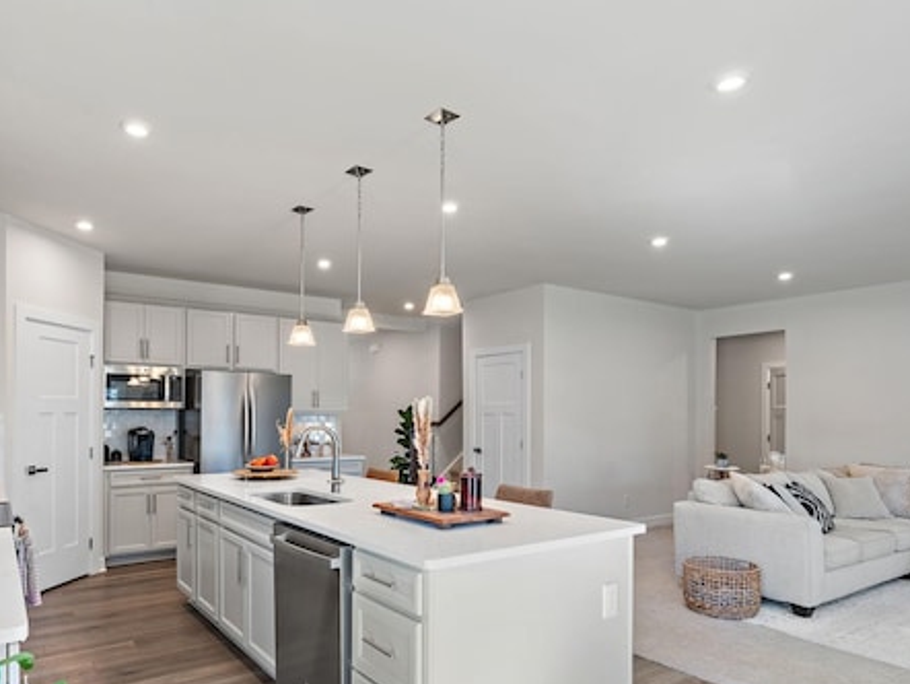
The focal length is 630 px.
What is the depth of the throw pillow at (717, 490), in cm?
468.4
